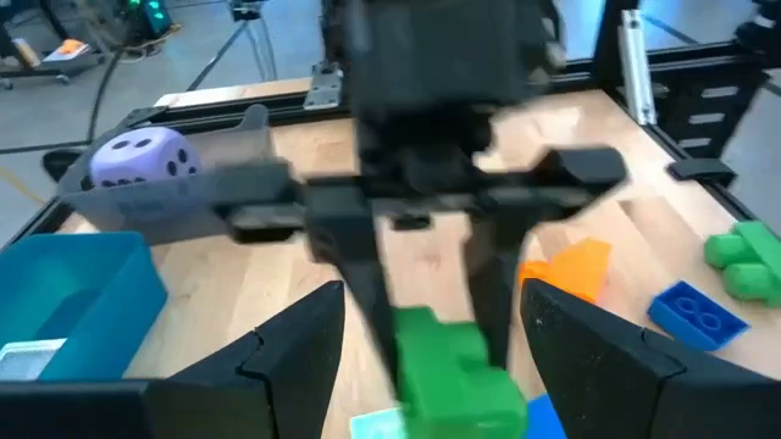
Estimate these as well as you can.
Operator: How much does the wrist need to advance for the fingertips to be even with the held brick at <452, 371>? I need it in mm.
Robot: Still 8 mm.
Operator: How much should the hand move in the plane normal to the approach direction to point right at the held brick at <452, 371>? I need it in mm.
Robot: The gripper should go 9 mm to the right and 34 mm down.
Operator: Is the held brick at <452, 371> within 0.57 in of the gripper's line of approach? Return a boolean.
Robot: false
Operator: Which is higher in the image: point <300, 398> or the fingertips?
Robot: In the image, the fingertips appear higher than point <300, 398>.
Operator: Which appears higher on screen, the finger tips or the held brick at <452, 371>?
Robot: In the image, the finger tips appear higher than the held brick at <452, 371>.
